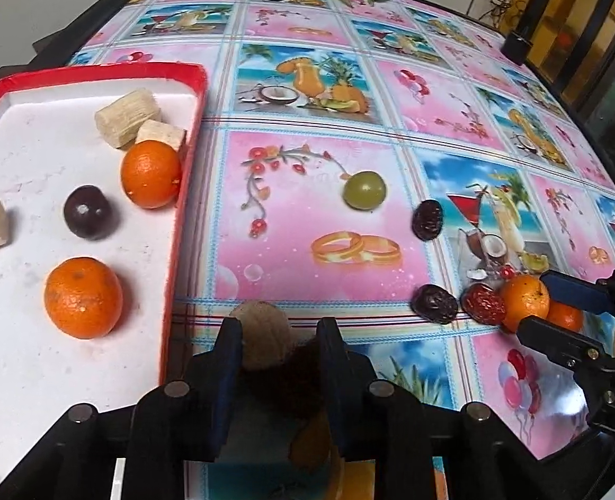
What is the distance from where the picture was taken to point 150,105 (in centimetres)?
17.9

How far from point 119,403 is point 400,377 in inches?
5.34

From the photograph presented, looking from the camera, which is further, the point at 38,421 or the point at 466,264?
the point at 466,264

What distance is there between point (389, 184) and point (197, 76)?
0.537ft

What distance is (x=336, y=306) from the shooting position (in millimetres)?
167

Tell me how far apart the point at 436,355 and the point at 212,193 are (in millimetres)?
160

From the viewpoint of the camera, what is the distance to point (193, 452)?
0.064 meters

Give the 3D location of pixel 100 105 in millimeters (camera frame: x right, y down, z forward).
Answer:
(-160, -114, 201)

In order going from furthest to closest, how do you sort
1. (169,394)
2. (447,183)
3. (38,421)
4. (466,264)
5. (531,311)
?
(447,183) → (466,264) → (531,311) → (38,421) → (169,394)

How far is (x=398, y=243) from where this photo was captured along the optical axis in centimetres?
19.5

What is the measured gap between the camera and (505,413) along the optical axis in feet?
0.491

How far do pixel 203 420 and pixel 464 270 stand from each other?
181 millimetres

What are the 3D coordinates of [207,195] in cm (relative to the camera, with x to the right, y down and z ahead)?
(-6.0, -3.3, 18.7)

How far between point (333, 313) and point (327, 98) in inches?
7.49

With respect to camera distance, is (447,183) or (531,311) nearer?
(531,311)

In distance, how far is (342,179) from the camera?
213mm

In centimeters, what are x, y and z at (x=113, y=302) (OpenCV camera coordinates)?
(-8.1, 2.3, 11.9)

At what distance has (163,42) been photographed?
278 mm

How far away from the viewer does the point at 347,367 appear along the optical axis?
91 millimetres

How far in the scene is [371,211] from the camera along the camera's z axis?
0.204 meters

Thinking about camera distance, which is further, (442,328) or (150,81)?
(150,81)

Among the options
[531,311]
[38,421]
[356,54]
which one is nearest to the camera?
[38,421]

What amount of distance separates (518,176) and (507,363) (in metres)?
0.191
